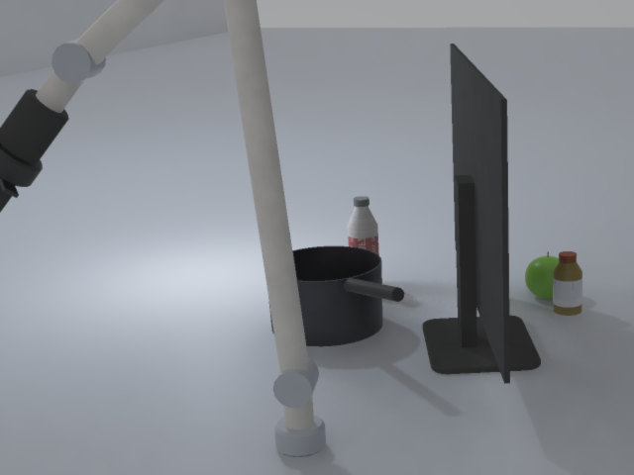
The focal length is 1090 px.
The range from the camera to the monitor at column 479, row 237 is 5 feet.
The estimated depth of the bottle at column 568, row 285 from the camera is 6 feet.
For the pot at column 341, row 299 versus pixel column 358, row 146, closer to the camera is the pot at column 341, row 299.
